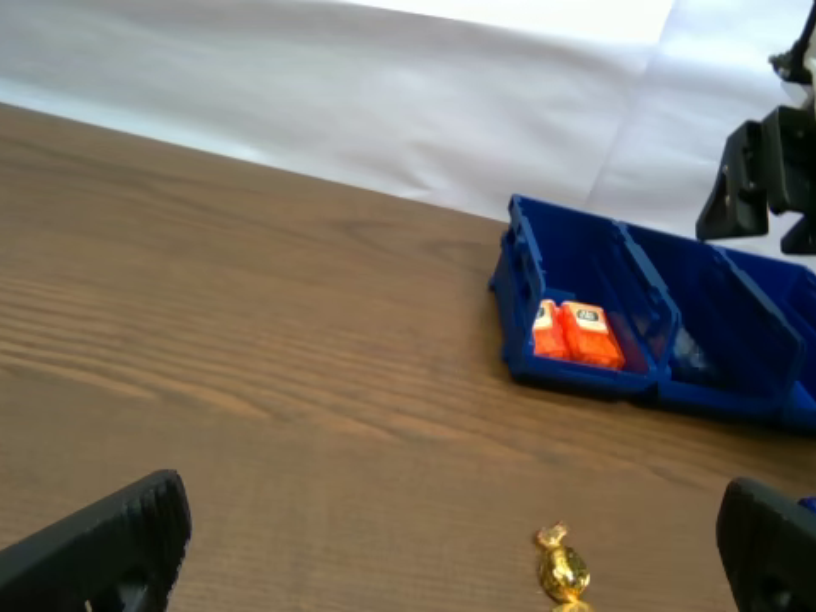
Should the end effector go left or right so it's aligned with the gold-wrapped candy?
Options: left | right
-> right
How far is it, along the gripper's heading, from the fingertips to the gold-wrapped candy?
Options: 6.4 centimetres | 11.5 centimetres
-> 11.5 centimetres
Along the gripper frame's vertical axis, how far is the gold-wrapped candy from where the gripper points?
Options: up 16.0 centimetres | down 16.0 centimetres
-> down 16.0 centimetres
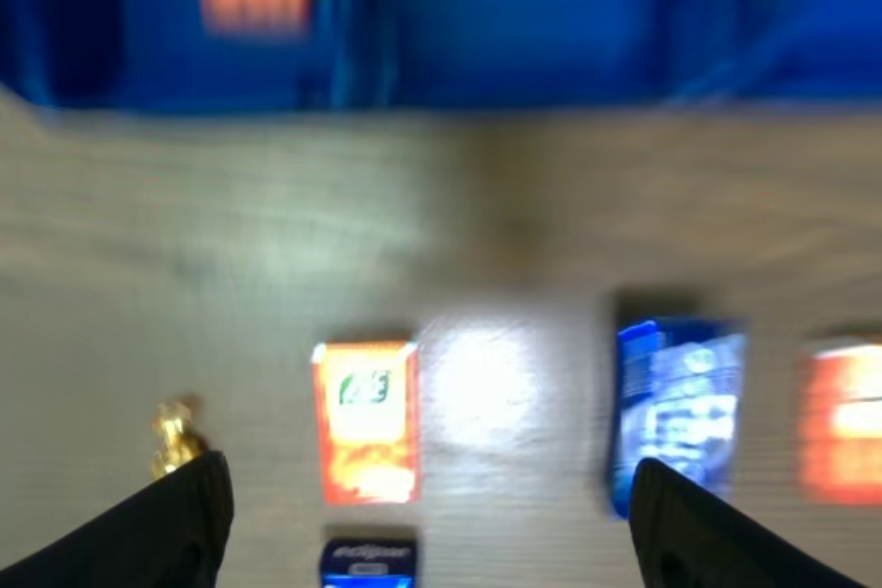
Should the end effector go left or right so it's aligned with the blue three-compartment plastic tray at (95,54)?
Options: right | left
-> left
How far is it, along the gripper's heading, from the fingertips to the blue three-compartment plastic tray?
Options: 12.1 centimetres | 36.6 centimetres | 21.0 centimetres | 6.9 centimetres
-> 12.1 centimetres
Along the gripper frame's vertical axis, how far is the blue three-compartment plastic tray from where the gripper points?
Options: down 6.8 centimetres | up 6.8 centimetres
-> up 6.8 centimetres
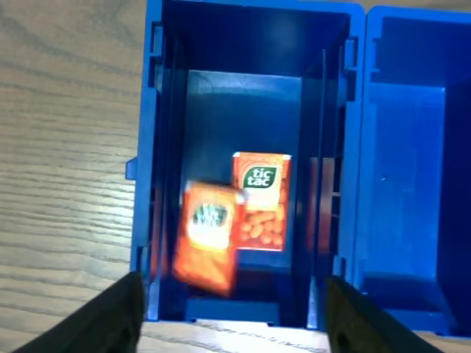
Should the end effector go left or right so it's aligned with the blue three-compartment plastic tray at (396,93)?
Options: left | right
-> right
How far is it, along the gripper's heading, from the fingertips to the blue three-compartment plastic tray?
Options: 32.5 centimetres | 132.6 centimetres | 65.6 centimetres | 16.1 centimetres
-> 16.1 centimetres
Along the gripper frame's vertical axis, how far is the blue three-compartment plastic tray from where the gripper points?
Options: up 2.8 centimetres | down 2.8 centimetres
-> up 2.8 centimetres
